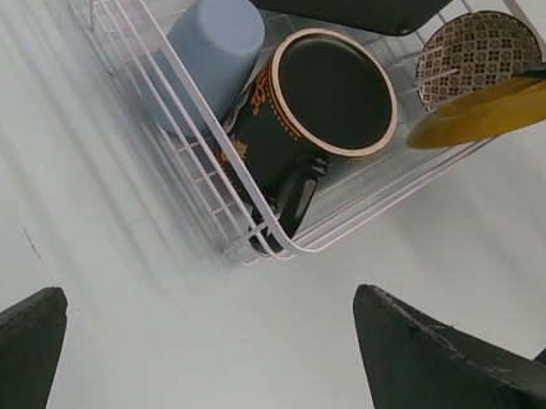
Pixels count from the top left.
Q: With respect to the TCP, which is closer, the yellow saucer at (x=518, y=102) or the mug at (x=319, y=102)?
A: mug
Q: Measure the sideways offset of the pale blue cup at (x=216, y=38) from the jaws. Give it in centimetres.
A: 0.4 right
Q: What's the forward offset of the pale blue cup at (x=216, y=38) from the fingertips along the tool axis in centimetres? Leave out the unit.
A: 22.6
